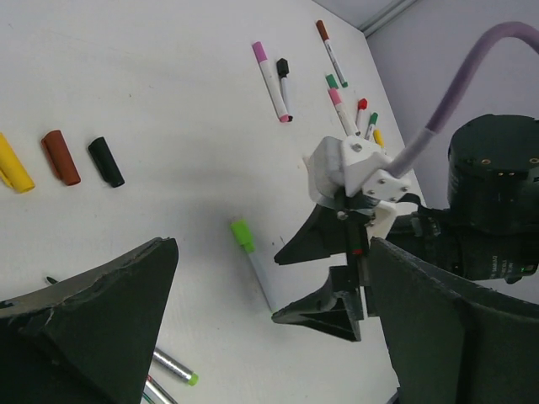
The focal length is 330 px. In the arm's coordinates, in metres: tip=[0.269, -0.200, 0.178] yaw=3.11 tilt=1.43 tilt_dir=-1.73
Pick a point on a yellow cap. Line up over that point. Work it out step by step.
Yellow cap: pixel (13, 174)
Going straight down, the gripper lands at: (130, 300)
Gap right in the picture ~ -0.098 m
Gap up in the picture ~ 0.065 m
Picture right, in the arm's axes = (cos(yaw), sin(yaw)) = (cos(3.11), sin(3.11)) = (-1.000, 0.032)
Picture up, in the arm's axes = (-sin(yaw), cos(yaw)) = (-0.032, -1.000)
Move = gap right * picture right + gap up * picture up = -0.098 * (-1.000, 0.032) + 0.065 * (-0.032, -1.000) = (0.096, -0.068) m
Goal = tip + move = (0.269, -0.200) + (0.096, -0.068) = (0.365, -0.268) m
Length of the move = sqrt(0.096**2 + (-0.068)**2) = 0.118 m
Lined up to begin with (within 0.02 m)? 0.118 >= 0.02, so no
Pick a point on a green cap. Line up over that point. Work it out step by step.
Green cap: pixel (240, 227)
Going straight down, the gripper lands at: (130, 300)
Gap right in the picture ~ 0.090 m
Gap up in the picture ~ 0.086 m
Picture right, in the arm's axes = (cos(yaw), sin(yaw)) = (cos(3.11), sin(3.11)) = (-1.000, 0.032)
Picture up, in the arm's axes = (-sin(yaw), cos(yaw)) = (-0.032, -1.000)
Move = gap right * picture right + gap up * picture up = 0.090 * (-1.000, 0.032) + 0.086 * (-0.032, -1.000) = (-0.093, -0.083) m
Goal = tip + move = (0.269, -0.200) + (-0.093, -0.083) = (0.176, -0.283) m
Length of the move = sqrt((-0.093)**2 + (-0.083)**2) = 0.125 m
Lined up to begin with (within 0.02 m)? 0.125 >= 0.02, so no
